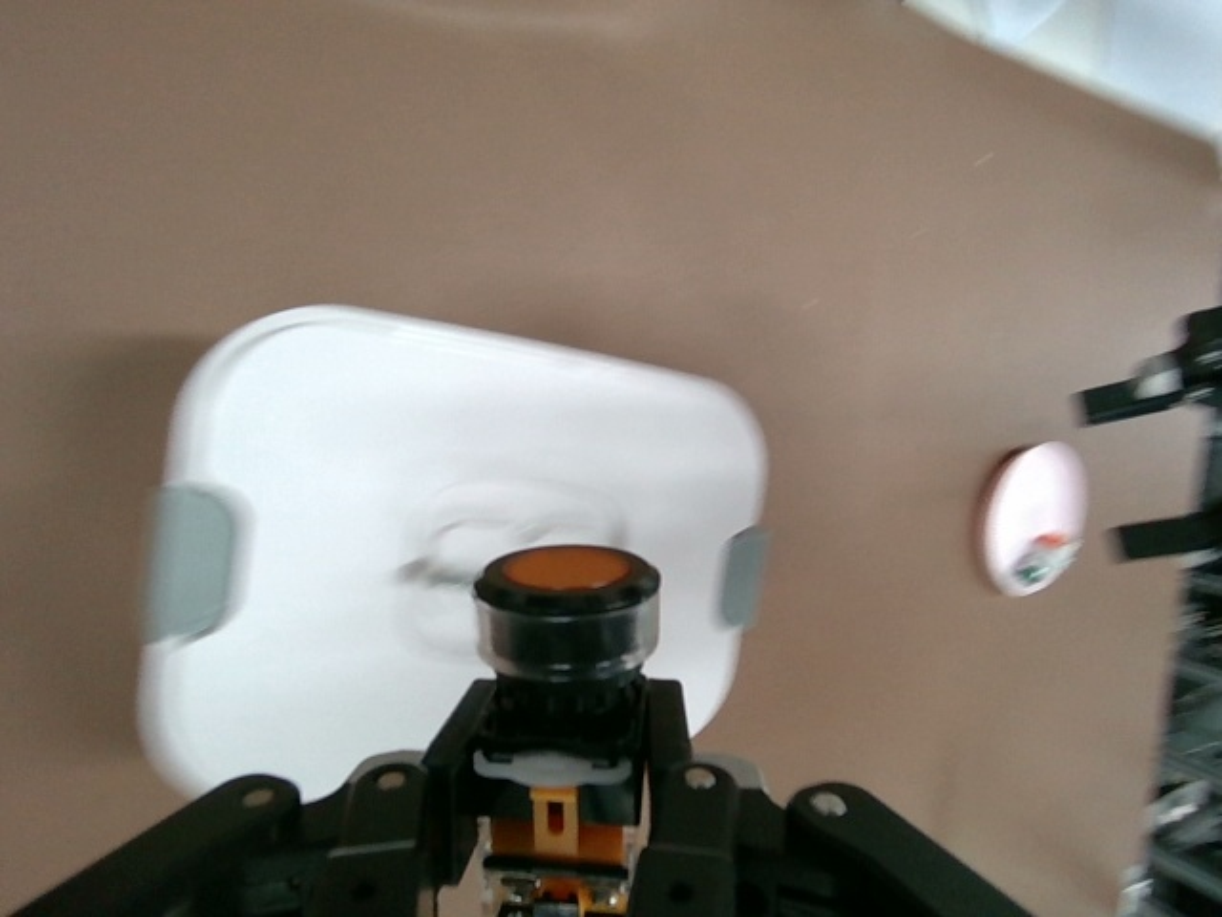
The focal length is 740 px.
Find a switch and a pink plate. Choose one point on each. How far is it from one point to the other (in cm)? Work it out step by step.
Switch: at (566, 610), depth ≈ 12.9 cm
Pink plate: at (1033, 507), depth ≈ 88.6 cm
Gap in the image plane ≈ 51.2 cm
Depth gap = 88.6 - 12.9 = 75.7 cm
Distance = √(gap in the image plane² + depth gap²) = √(51.2² + 75.7²) = 91.4 cm
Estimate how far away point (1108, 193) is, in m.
0.890
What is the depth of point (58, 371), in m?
0.404
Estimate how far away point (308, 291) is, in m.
0.463
